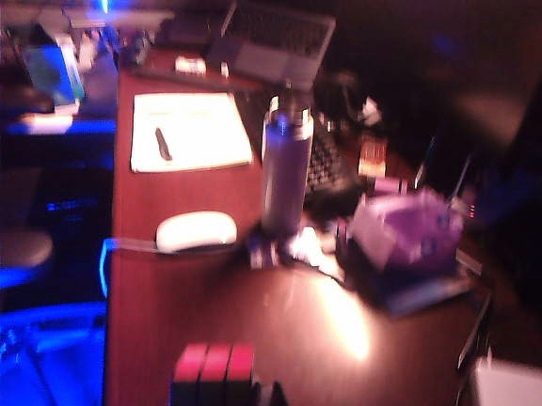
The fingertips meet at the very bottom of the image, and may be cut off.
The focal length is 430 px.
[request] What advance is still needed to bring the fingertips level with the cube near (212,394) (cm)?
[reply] 13.6
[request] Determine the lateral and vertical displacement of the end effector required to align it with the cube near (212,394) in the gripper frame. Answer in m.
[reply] 0.062 to the left, 0.184 down
